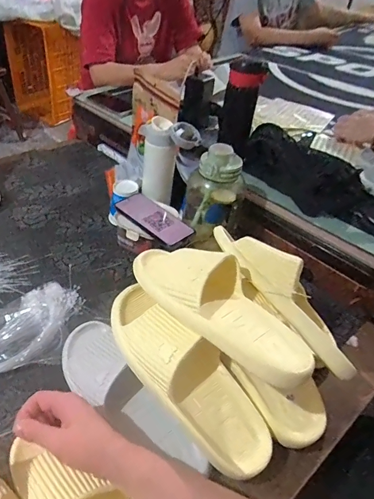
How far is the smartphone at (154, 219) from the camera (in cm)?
73.0
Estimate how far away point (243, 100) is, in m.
0.745
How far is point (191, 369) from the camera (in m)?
0.425
